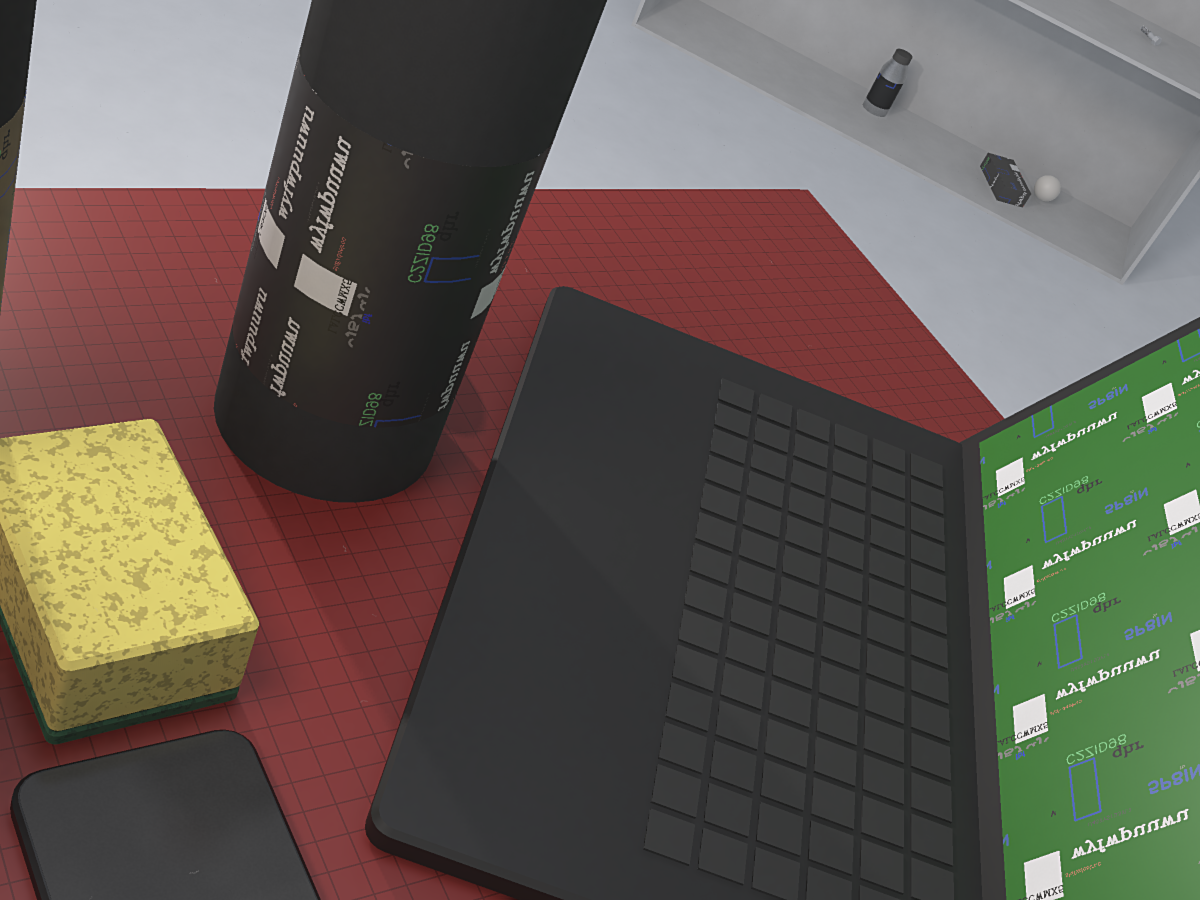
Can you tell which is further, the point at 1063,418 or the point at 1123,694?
the point at 1063,418

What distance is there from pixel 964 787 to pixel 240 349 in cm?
31.0

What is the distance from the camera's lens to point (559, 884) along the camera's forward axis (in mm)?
467

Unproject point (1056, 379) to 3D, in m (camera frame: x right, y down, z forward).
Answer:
(0.641, -0.099, 2.121)

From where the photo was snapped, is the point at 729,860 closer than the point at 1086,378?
Yes

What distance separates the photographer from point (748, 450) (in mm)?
659

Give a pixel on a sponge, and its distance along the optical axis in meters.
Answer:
[114, 582], 0.457 meters

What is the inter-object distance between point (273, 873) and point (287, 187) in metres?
0.218

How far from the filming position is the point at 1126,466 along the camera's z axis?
0.625 meters

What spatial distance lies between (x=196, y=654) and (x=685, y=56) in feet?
7.013

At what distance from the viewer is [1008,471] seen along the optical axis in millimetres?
679

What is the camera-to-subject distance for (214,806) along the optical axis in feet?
1.473

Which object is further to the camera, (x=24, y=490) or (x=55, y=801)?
(x=24, y=490)

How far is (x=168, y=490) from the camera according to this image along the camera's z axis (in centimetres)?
49.0

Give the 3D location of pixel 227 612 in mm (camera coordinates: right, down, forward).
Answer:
(-114, 50, 463)

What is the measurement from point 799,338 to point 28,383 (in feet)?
1.226

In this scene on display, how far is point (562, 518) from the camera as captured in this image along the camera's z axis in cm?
58.7

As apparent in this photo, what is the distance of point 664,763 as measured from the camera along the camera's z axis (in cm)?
51.6
